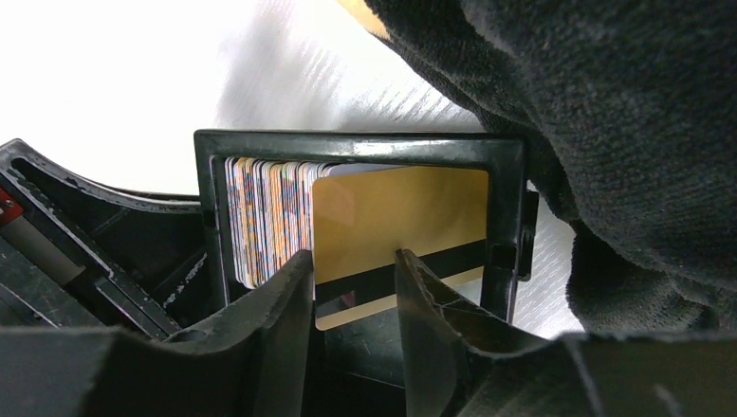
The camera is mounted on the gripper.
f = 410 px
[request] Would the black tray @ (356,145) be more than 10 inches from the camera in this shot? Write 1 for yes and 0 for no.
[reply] 0
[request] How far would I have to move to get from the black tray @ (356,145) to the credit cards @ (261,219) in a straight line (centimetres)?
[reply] 4.7 centimetres
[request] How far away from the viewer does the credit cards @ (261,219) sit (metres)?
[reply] 0.153 metres
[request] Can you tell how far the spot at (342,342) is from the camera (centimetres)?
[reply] 24.6 centimetres
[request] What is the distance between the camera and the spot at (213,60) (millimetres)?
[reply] 237 millimetres
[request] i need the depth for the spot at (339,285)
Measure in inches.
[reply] 5.2 inches
